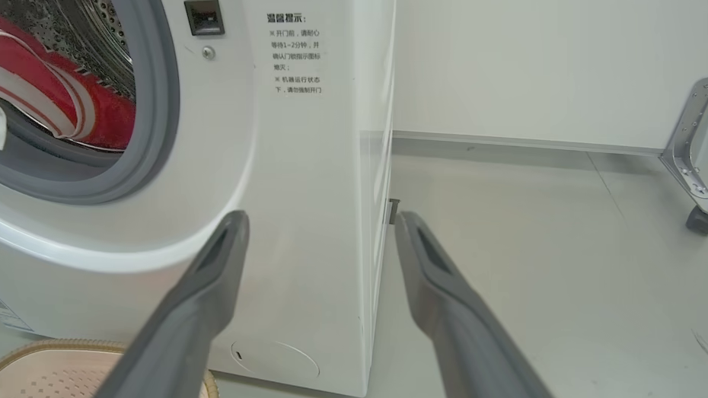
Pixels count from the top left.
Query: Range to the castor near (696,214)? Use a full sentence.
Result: As far as I can tell, the castor near (696,214) is 725 millimeters from the camera.
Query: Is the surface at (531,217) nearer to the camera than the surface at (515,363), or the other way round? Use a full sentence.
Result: Of the surface at (515,363) and the surface at (531,217), the one in front from the camera's view is the surface at (515,363).
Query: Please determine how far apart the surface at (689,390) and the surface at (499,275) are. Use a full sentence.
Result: A string stretched from the surface at (689,390) to the surface at (499,275) would measure 276 millimeters.
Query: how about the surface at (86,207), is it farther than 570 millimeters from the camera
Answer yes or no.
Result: No
